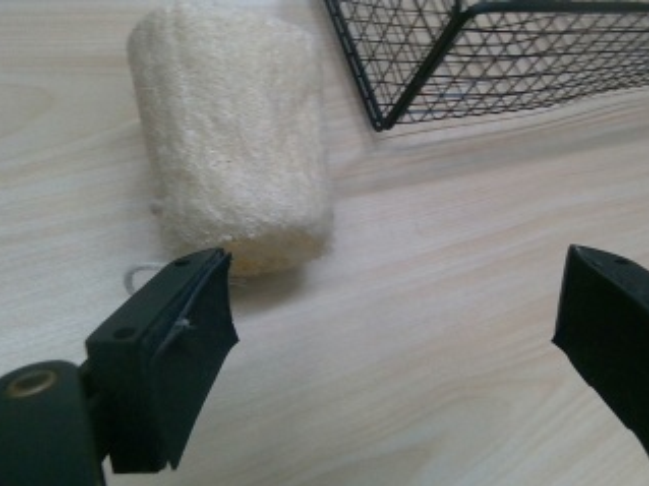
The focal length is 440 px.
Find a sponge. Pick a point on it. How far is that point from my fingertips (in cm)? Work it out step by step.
Where the fingertips would meet: at (389, 273), depth: about 11.4 cm
Sponge: at (224, 64), depth: about 13.0 cm
Ahead = object depth - fingertip depth = 13.0 - 11.4 = 1.6 cm
Right of the fingertips: about -4.7 cm
Down from the fingertips: about -6.1 cm
Distance = sqrt(ahead^2 + right^2 + down^2) = sqrt(1.6^2 + (-4.7)^2 + (-6.1)^2) = 7.9 cm
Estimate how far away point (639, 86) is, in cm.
30.6
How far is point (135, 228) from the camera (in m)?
0.169
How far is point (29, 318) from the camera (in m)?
0.148
